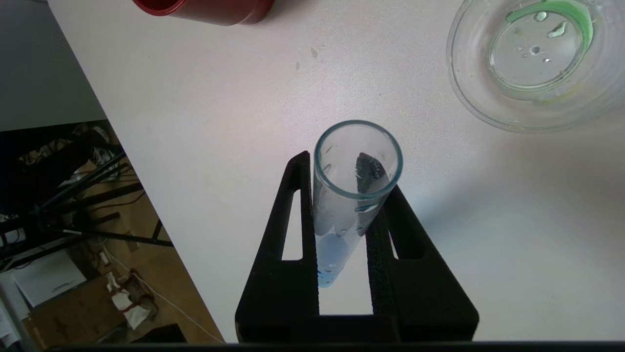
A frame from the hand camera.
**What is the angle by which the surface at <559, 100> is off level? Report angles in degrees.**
0°

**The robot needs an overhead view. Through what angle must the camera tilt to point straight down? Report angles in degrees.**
32°

